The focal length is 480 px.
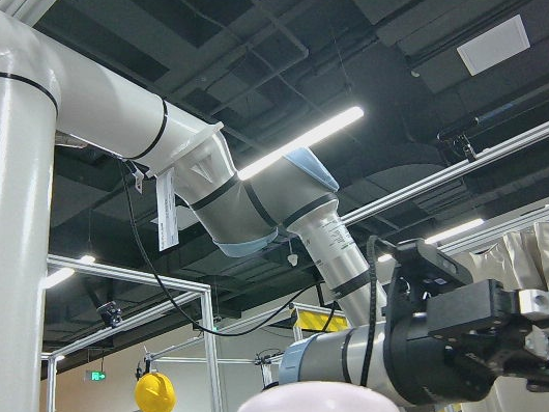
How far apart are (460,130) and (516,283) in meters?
0.729

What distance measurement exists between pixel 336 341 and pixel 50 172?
41.0 cm

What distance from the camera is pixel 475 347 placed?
37.6 cm

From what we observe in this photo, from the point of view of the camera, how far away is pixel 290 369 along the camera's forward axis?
491 millimetres

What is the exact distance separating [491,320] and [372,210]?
4.130 ft

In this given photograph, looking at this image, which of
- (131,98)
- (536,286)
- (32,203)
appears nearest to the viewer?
(32,203)

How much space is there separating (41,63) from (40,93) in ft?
0.157

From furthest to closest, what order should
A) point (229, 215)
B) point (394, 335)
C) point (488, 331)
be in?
point (229, 215)
point (394, 335)
point (488, 331)

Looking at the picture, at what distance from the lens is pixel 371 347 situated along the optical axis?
428mm

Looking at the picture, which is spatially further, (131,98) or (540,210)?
(540,210)

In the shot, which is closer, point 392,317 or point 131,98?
point 392,317

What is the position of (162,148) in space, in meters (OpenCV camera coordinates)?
(-0.189, -0.096, 0.807)

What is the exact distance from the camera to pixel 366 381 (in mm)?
416

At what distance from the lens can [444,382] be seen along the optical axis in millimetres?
389

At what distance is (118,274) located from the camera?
1642mm

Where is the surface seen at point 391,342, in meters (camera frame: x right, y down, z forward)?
(0.101, 0.118, 0.415)

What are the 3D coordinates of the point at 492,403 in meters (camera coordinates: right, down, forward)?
(0.950, 0.858, 2.085)

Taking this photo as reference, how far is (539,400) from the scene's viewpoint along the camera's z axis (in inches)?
65.55

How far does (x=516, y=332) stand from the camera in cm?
35.4

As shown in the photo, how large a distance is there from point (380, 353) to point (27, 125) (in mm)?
485

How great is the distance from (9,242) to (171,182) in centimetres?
34.2

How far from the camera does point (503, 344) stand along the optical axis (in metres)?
0.366

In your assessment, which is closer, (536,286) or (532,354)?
(532,354)
